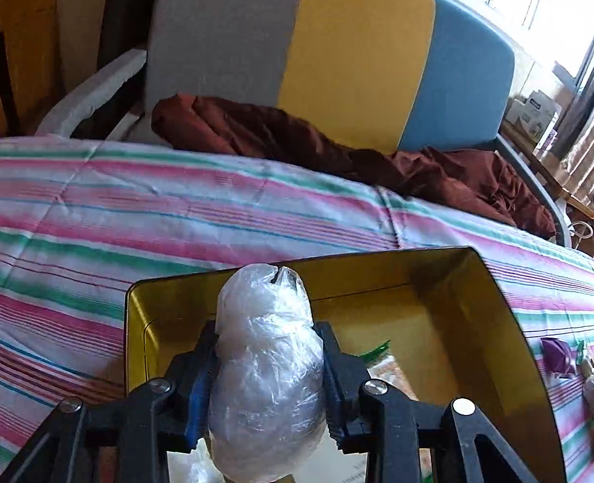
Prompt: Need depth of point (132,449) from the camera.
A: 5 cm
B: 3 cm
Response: A

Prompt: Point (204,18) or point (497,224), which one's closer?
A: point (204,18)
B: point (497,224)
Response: B

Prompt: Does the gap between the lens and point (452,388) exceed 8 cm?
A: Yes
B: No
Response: A

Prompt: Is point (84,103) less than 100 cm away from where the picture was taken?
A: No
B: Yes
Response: B

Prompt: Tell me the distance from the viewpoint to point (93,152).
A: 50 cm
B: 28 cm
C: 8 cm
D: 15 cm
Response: B

